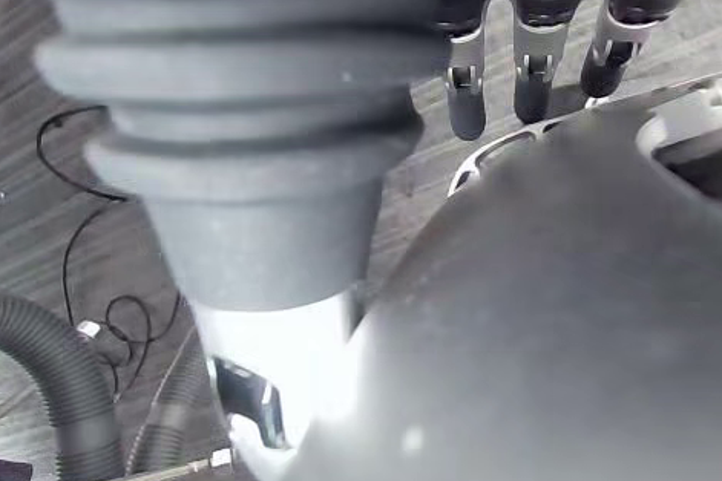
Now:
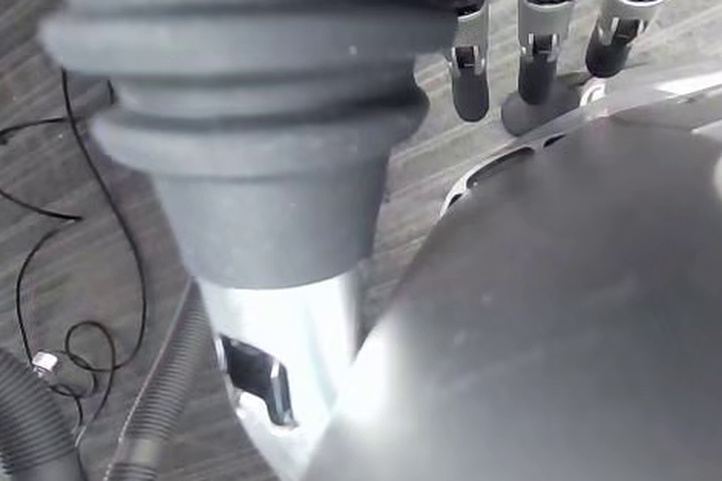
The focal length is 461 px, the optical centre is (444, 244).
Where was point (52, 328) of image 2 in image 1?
[95, 300]
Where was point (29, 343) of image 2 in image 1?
[73, 313]
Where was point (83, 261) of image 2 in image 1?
[126, 238]
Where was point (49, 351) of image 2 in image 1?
[92, 321]
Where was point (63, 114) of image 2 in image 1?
hidden
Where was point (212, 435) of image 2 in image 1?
hidden
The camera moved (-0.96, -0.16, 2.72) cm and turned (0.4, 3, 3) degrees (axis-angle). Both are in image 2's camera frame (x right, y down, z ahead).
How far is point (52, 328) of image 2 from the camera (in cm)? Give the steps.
Match in image 1: (95, 300)
Lens distortion: small
With the camera's turn undone = (95, 300) rotated by (-0.4, -3, -3) degrees = (59, 325)
Shift in x = 59 − 52 = 7 px, too small to triangulate
Depth ≈ 79.2 cm
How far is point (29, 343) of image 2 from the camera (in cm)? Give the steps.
Match in image 1: (73, 313)
Lens distortion: small
With the camera's turn undone = (73, 313) rotated by (-0.4, -3, -3) degrees = (35, 340)
Shift in x = 35 − 29 = 6 px, too small to triangulate
Depth ≈ 80.7 cm
